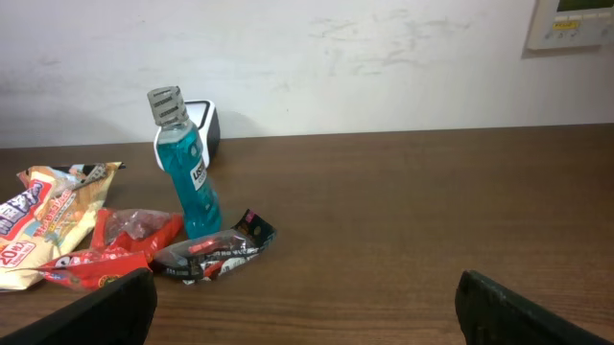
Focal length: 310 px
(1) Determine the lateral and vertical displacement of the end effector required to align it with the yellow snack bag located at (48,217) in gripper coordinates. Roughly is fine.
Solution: Left by 31 cm / down by 13 cm
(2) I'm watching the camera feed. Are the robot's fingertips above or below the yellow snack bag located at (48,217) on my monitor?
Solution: Below
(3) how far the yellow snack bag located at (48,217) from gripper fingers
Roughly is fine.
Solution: Roughly 41 cm
